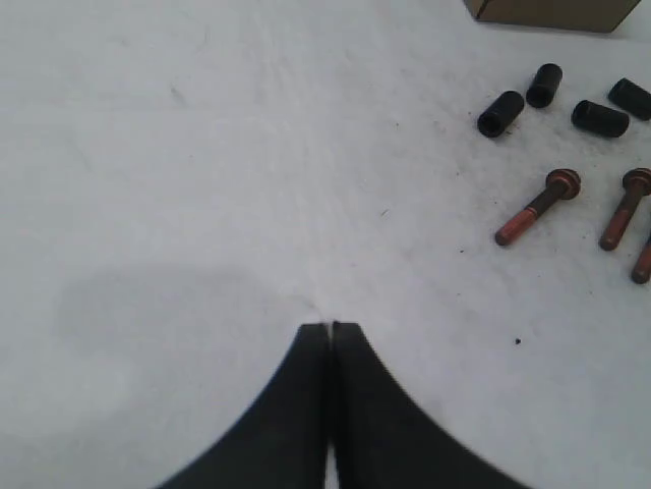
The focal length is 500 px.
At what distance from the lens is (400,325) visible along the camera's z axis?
23.1cm

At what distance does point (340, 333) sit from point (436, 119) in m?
0.24

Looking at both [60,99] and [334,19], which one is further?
[334,19]

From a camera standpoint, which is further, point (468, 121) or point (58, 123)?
point (468, 121)

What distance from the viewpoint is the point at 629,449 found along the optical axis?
0.23 metres

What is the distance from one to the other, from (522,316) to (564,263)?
0.05m

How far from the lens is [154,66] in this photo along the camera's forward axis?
0.27 metres

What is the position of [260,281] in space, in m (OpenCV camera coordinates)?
(-0.029, 0.026, 0.223)

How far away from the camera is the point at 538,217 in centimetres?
28.7

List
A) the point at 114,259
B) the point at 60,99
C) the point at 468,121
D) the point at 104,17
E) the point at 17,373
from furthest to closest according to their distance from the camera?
the point at 468,121 → the point at 104,17 → the point at 60,99 → the point at 114,259 → the point at 17,373

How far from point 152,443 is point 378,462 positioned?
0.14 meters

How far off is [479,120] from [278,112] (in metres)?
0.13

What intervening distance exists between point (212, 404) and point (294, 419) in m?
0.12

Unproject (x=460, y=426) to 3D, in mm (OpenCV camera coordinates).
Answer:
(57, 86, 214)

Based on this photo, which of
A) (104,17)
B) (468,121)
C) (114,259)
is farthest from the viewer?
(468,121)

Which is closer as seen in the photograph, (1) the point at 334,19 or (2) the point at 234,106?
(2) the point at 234,106

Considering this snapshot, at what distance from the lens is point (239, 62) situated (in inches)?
11.57

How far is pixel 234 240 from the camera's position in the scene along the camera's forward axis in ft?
0.76

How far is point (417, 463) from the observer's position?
66 millimetres

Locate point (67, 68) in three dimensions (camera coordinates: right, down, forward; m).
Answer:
(-0.130, -0.077, 0.255)

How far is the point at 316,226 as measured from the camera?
247 millimetres

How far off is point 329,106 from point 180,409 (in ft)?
0.60

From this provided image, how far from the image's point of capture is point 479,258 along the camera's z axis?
267 millimetres
